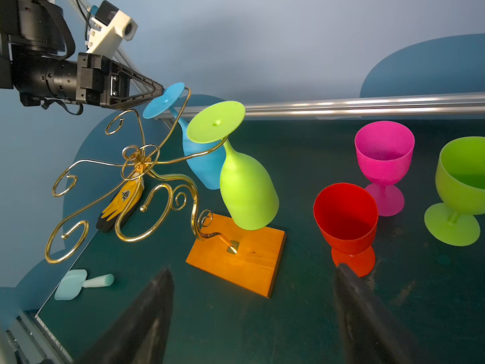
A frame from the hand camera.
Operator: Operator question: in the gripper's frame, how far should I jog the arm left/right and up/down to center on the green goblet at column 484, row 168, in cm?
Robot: 34.0 to the right, 8.2 down
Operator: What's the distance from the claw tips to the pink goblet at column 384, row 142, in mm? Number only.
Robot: 397
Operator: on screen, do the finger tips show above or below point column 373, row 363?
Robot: above
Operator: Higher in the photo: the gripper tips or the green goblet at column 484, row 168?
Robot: the green goblet at column 484, row 168
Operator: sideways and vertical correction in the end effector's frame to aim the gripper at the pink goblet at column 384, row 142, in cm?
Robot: 24.5 to the right, 8.4 down
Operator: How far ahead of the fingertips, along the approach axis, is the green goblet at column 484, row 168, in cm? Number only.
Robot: 21.0
